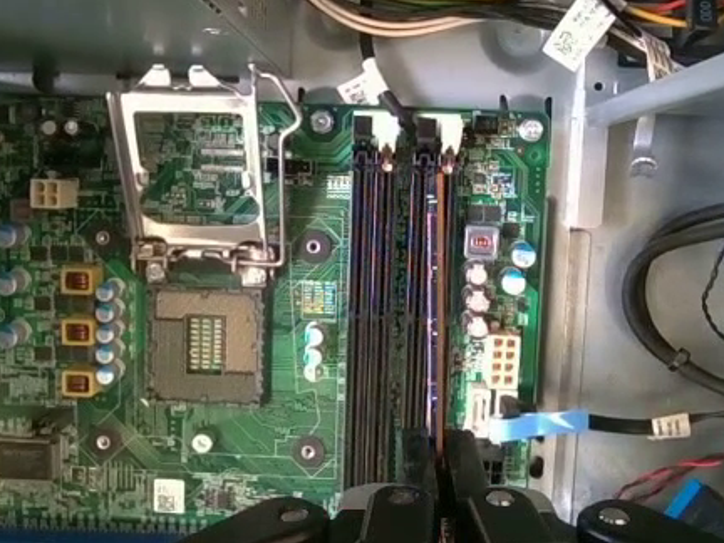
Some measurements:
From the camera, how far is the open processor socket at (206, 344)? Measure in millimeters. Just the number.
241
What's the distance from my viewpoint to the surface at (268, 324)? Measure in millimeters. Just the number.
240
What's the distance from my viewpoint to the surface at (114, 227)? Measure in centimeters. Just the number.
23.8
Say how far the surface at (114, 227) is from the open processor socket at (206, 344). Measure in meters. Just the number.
0.053
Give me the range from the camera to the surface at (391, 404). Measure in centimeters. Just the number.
23.6
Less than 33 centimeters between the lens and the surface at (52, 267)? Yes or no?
Yes.
